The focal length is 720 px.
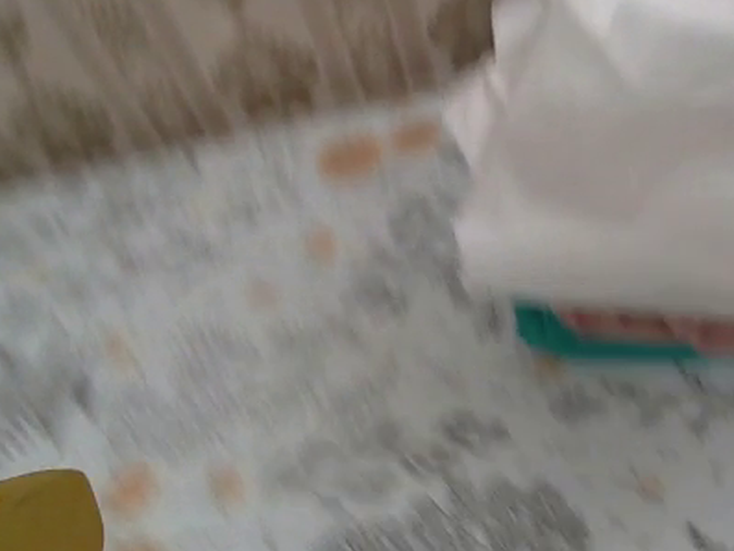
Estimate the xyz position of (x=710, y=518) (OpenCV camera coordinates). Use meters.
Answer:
(0.125, 0.088, 0.255)

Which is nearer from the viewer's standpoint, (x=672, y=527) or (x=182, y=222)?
(x=672, y=527)

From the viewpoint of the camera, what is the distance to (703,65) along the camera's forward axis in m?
0.284

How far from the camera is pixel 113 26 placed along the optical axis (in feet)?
1.426

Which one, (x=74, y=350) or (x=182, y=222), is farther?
(x=182, y=222)

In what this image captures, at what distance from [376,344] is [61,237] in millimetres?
225

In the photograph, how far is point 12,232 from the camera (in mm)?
470

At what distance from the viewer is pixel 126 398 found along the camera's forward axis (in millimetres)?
365

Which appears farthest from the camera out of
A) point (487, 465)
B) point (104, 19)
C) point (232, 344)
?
point (104, 19)

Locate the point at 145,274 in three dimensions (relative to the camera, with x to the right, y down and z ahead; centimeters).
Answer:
(-12.1, -0.1, 41.4)

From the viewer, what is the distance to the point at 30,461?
358mm

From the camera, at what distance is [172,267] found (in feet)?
1.353

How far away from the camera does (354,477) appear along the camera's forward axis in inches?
12.04

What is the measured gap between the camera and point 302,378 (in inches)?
13.50

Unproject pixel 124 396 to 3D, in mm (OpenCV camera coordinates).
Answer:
(-115, 57, 366)

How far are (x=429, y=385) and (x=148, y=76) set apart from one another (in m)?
0.277

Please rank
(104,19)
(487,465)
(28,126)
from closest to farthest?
(487,465)
(104,19)
(28,126)

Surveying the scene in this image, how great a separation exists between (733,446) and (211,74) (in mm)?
363

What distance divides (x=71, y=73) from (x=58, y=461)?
0.239 m

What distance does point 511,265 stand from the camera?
0.881 ft

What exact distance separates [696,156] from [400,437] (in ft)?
0.543

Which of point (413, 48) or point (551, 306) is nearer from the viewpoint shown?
point (551, 306)

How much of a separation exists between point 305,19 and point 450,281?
19.3cm
